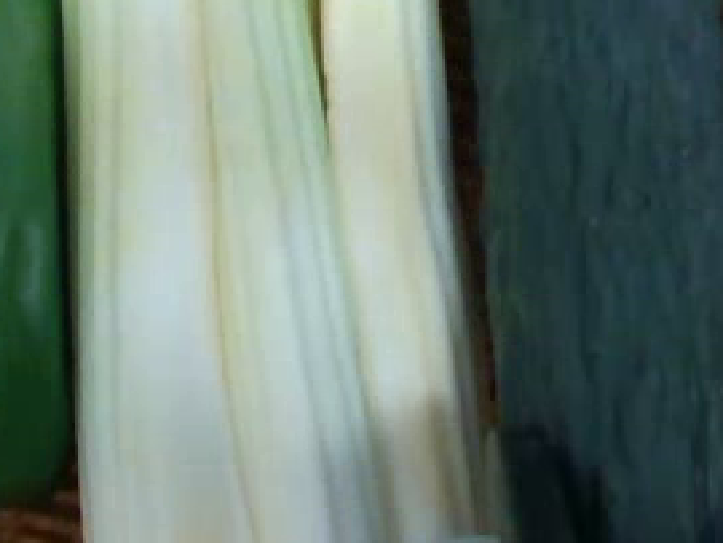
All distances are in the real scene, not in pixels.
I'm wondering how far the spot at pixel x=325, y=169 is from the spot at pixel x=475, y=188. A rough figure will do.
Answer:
2 cm
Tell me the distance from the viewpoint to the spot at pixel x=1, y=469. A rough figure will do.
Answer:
21 cm
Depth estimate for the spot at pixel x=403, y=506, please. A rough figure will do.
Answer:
22 cm
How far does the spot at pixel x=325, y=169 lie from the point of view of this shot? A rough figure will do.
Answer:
22 cm
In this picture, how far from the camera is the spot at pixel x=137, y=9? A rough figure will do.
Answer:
21 cm
